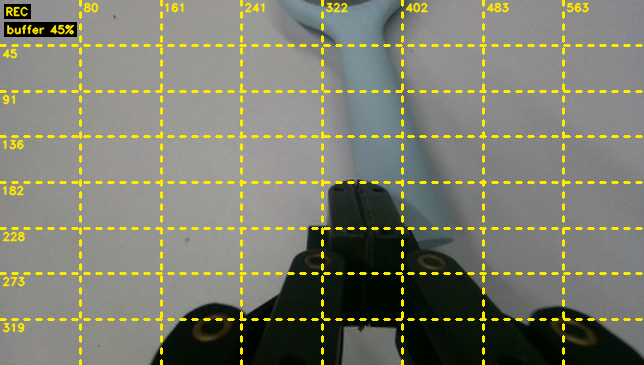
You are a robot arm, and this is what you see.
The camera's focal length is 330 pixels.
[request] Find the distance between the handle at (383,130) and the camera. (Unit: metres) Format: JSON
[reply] {"answer_m": 0.131}
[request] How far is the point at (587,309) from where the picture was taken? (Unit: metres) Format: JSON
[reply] {"answer_m": 0.114}
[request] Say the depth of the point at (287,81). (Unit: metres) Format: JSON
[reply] {"answer_m": 0.160}
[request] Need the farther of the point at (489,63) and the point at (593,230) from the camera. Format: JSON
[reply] {"answer": "point at (489,63)"}
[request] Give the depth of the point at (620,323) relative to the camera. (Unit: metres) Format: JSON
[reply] {"answer_m": 0.111}
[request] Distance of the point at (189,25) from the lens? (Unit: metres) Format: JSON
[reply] {"answer_m": 0.180}
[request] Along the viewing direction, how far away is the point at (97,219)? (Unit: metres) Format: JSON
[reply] {"answer_m": 0.151}
